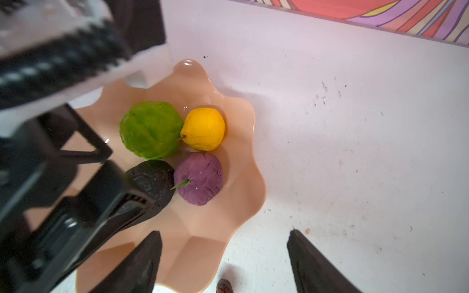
Input: Which is closer to the robot gripper's fingertips: the yellow fruit at pixel (202, 132), or the bumpy lime-green ball at pixel (152, 123)? Return JSON.
Output: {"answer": "yellow fruit"}
Input: Horizontally in the frame, is the hand to the right or left of the fruit bowl at pixel (197, 230)? Return JSON.
Output: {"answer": "right"}
Input: Measured directly from the gripper's fingertips, is the purple ball at pixel (199, 168) more than 20 cm away? Return JSON.
Output: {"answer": false}
